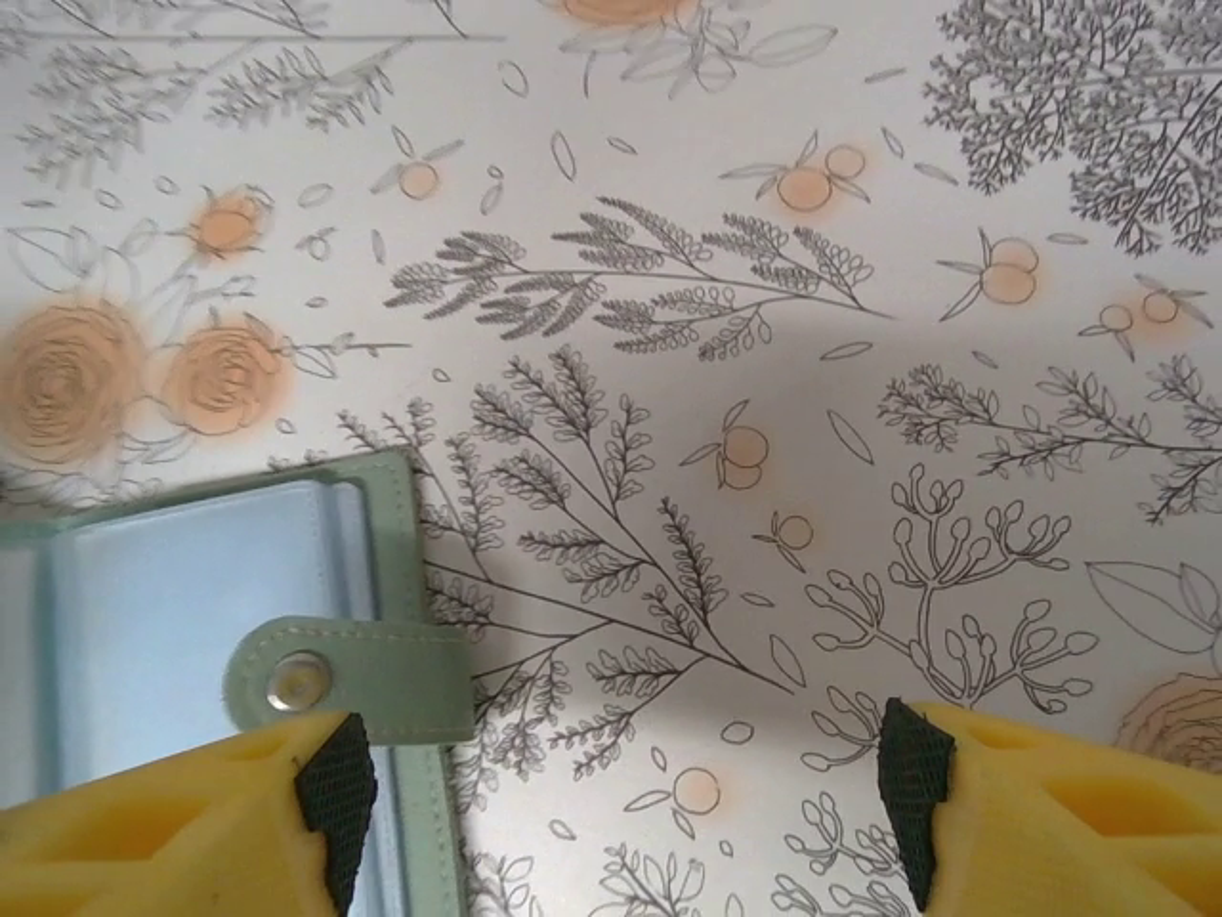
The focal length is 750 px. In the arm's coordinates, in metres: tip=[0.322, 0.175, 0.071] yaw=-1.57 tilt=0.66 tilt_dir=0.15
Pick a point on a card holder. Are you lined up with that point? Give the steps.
Card holder: at (155, 619)
Spot straight below the gripper: (656, 695)
Gap right in the image: about -0.111 m
Gap up in the image: about 0.016 m
Image right, in the arm's axes = (cos(yaw), sin(yaw)) = (cos(-1.57), sin(-1.57)) = (0.001, -1.000)
Image up, in the arm's axes = (-sin(yaw), cos(yaw)) = (1.000, 0.001)
Move = gap right * image right + gap up * image up = -0.111 * (0.001, -1.000) + 0.016 * (1.000, 0.001) = (0.016, 0.111) m
New position = tip + move = (0.322, 0.175) + (0.016, 0.111) = (0.338, 0.286) m
Length of the move = sqrt(0.016^2 + 0.111^2) = 0.112 m
Lined up (within 0.02 m)? 0.112 >= 0.02, so no
